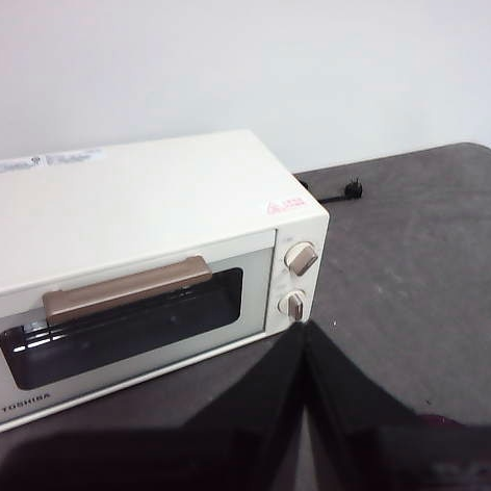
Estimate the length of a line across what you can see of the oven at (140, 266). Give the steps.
Actual size ~ 26.7 cm
Edges: (124, 145), (155, 377)
Apparent size = sqrt((155 - 124)**2 + (377 - 145)**2) = 234 px
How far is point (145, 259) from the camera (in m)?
0.41
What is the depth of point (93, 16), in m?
0.62
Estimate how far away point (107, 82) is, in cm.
68.0
